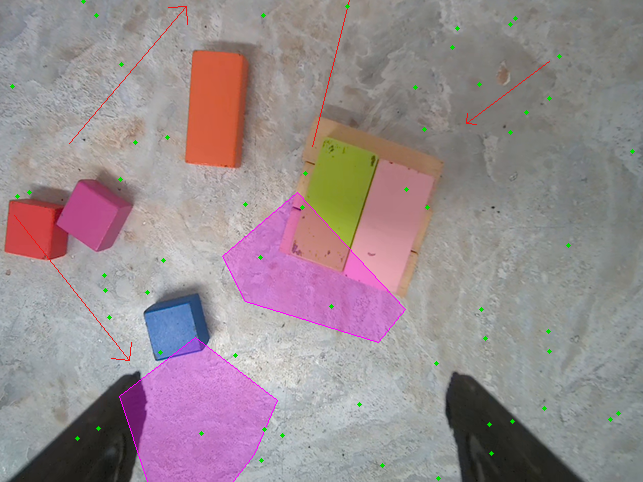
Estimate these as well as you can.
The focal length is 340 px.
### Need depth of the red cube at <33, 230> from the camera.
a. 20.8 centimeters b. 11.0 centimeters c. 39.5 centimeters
a

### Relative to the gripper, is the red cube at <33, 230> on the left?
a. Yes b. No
a

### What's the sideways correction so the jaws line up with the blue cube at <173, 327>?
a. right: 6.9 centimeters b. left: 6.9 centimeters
b

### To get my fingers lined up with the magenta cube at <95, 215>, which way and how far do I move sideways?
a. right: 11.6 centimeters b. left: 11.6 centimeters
b

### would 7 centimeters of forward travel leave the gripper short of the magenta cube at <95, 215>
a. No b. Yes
b

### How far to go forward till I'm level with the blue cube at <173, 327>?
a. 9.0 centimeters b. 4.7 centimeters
a

